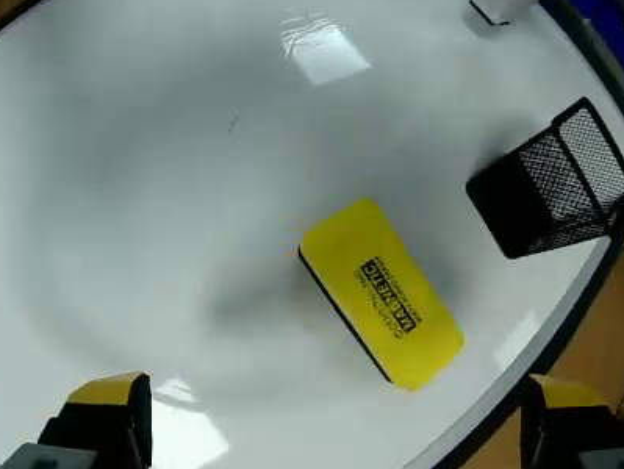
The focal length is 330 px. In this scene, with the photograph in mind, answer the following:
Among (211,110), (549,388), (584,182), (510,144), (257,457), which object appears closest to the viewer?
(549,388)

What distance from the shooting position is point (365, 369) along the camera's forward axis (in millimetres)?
188

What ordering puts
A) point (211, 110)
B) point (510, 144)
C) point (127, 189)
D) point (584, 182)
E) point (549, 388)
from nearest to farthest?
point (549, 388)
point (584, 182)
point (127, 189)
point (211, 110)
point (510, 144)

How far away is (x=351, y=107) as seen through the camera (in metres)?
0.229

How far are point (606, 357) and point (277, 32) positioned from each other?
1.544 ft

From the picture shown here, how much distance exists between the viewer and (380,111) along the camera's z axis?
23.3cm

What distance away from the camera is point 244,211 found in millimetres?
199

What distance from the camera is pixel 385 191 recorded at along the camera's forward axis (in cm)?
21.8

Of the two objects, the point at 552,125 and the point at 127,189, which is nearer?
the point at 552,125

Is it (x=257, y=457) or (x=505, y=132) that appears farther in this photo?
(x=505, y=132)

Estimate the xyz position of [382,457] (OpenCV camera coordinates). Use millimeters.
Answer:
(43, 145, 176)

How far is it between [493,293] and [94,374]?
0.279 meters

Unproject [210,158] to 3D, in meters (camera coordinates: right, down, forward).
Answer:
(-0.066, -0.049, 0.203)

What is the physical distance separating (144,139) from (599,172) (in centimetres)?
32.0

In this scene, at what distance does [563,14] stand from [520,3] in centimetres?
37.0

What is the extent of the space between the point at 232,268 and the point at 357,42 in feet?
0.687

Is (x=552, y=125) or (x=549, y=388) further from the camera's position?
(x=552, y=125)

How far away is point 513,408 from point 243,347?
0.709 ft

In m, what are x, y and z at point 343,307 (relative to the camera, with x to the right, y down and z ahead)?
(0.016, 0.039, 0.172)

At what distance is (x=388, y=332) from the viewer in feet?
0.556

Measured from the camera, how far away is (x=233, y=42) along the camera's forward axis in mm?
228

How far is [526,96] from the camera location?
0.274 meters

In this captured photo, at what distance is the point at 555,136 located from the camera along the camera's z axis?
137 mm
